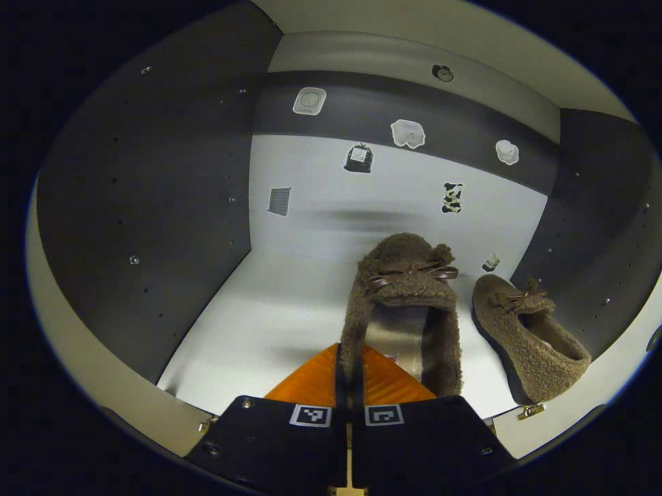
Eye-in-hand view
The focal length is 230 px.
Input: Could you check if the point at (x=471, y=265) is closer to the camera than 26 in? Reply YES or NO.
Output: YES
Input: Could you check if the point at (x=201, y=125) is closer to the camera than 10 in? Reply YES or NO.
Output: YES
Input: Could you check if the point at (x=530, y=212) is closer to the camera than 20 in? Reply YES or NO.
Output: YES
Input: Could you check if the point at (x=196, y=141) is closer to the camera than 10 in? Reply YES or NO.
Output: YES
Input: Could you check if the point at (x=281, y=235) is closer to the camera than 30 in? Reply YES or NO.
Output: YES
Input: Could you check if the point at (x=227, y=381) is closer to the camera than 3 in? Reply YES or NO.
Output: NO
